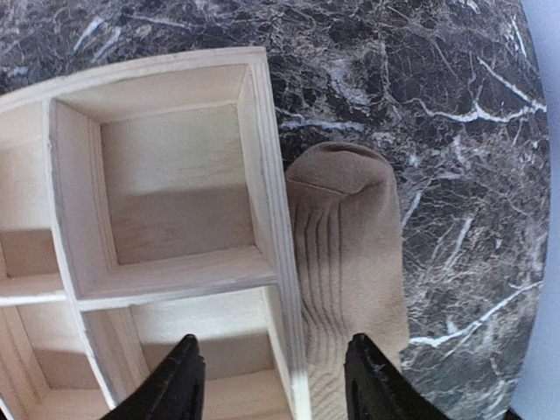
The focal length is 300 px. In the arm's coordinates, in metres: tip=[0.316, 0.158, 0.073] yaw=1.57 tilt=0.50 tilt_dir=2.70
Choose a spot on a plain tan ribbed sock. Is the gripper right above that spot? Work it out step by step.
Plain tan ribbed sock: pixel (341, 185)
Going straight down, the gripper lands at: (248, 309)
Gap right in the picture ≈ 0.042 m
Gap up in the picture ≈ 0.063 m
Picture right, in the arm's axes = (cos(yaw), sin(yaw)) = (cos(1.57), sin(1.57)) = (0.001, 1.000)
Picture up, in the arm's axes = (-sin(yaw), cos(yaw)) = (-1.000, 0.001)
Move = gap right × picture right + gap up × picture up = 0.042 × (0.001, 1.000) + 0.063 × (-1.000, 0.001) = (-0.063, 0.042) m
Target = tip + move = (0.316, 0.158) + (-0.063, 0.042) = (0.253, 0.200) m
Length of the move = √((-0.063)² + 0.042²) = 0.076 m
Lined up (within 0.02 m)? 0.076 ≥ 0.02, so no
